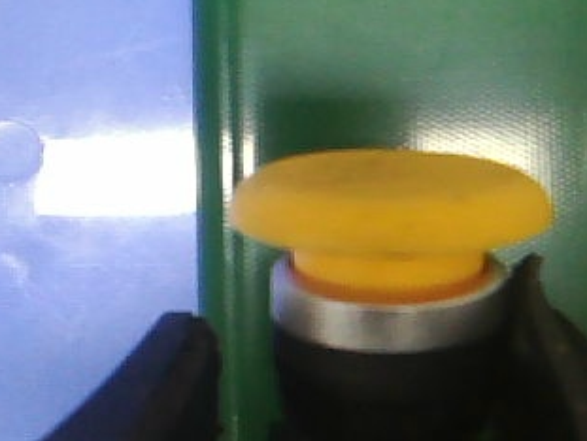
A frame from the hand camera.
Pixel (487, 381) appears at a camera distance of 0.114 metres.
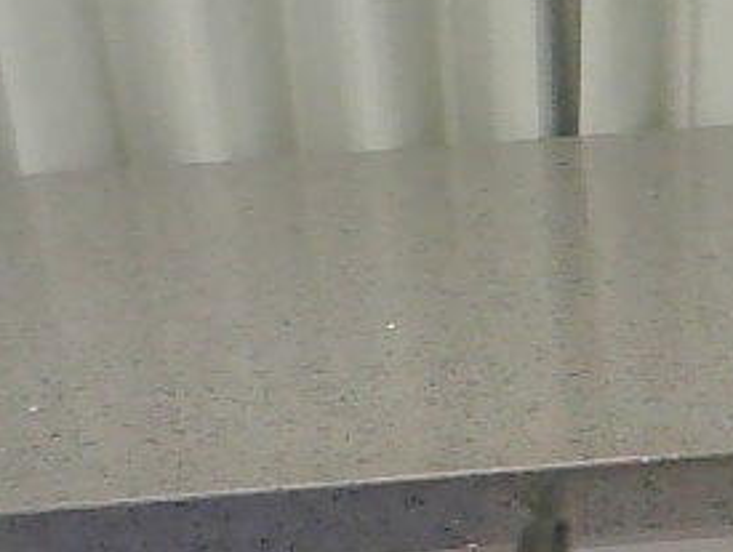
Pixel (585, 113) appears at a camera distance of 1.174 metres.
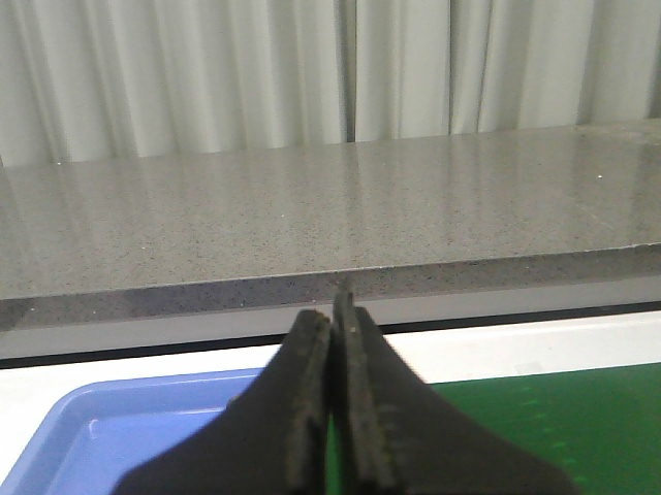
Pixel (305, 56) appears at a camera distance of 1.116 metres.
